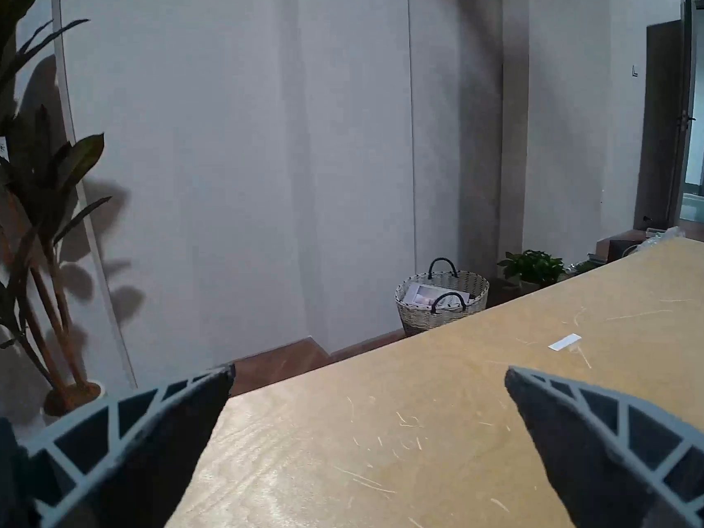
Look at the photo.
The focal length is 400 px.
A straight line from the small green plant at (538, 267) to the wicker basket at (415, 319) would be 920 millimetres long.
